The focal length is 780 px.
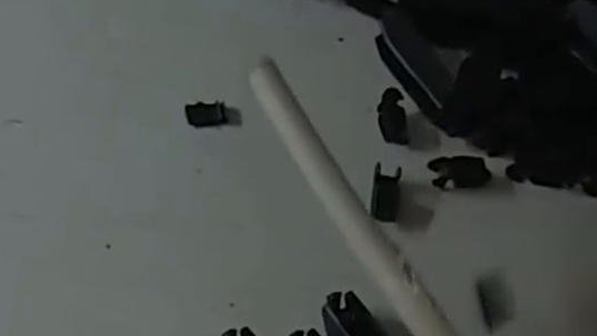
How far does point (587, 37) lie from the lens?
0.434 m

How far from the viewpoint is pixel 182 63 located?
40.1cm

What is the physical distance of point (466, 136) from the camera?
1.321ft

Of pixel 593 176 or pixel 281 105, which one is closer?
pixel 281 105

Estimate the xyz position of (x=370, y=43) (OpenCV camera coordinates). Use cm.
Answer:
(3.8, -6.8, 43.3)

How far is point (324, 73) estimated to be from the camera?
417mm

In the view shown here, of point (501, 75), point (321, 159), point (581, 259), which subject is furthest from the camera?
point (501, 75)

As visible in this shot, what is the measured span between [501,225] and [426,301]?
0.402ft

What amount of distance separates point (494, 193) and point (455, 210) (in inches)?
1.01

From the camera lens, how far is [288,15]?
17.11 inches

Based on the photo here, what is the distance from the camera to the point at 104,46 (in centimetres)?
40.2

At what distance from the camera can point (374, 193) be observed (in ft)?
1.221

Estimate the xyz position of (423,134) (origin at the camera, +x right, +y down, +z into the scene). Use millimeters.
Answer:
(62, -17, 405)

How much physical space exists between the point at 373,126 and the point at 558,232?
99mm

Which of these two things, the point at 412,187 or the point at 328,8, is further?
the point at 328,8

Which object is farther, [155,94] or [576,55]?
[576,55]

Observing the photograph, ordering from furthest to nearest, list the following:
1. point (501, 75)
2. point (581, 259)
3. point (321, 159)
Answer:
1. point (501, 75)
2. point (581, 259)
3. point (321, 159)

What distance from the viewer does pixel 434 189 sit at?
1.259 feet

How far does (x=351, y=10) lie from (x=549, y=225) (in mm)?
155

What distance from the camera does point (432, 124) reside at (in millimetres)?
409

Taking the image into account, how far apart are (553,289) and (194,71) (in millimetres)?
198

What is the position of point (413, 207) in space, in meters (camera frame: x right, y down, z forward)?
(0.053, 0.018, 0.375)

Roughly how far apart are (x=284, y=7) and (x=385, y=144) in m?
0.101
